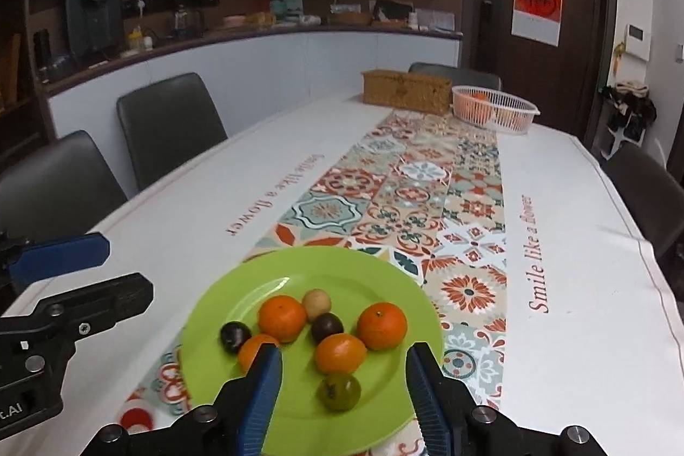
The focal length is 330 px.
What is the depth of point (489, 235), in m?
0.412
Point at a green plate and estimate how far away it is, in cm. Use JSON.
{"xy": [383, 430], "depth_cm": 20.4}
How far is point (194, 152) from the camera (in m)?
1.030
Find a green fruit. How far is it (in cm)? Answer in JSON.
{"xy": [338, 391], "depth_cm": 22.0}
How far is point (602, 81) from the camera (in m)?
1.400
